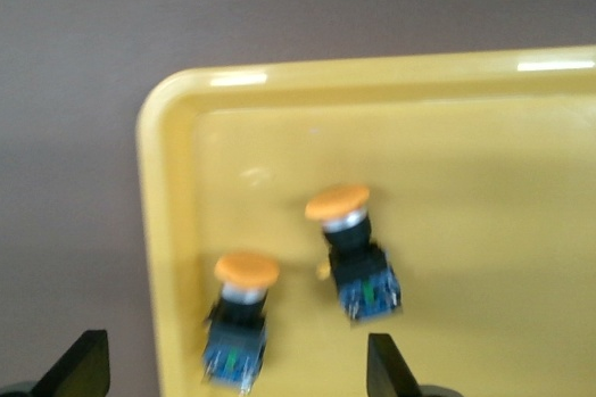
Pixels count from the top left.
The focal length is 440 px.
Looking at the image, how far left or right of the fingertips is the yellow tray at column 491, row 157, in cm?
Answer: About 14.6 centimetres to the right, I think.
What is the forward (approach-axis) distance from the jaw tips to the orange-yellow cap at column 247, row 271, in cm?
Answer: The orange-yellow cap at column 247, row 271: 10.8 centimetres.
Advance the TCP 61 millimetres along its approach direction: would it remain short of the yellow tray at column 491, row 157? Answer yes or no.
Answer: yes
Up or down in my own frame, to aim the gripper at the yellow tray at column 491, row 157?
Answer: The gripper should go up.
